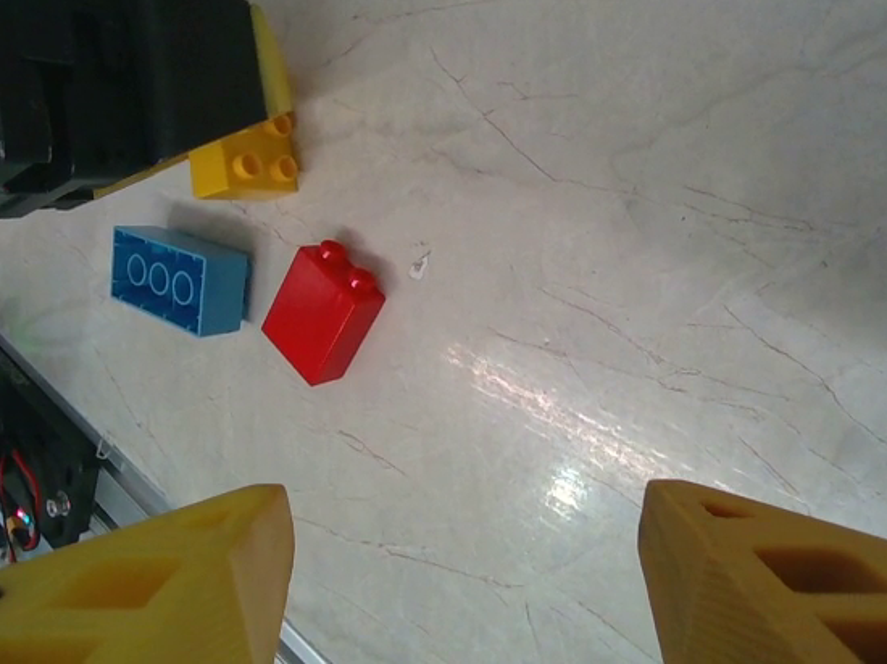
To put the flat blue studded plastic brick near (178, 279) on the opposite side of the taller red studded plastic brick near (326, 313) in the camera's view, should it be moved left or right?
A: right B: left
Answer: A
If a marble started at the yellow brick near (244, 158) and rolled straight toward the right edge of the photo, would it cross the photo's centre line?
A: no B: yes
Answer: B
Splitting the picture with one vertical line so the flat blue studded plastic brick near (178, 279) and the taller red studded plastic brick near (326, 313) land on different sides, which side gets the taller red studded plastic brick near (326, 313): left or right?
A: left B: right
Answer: B
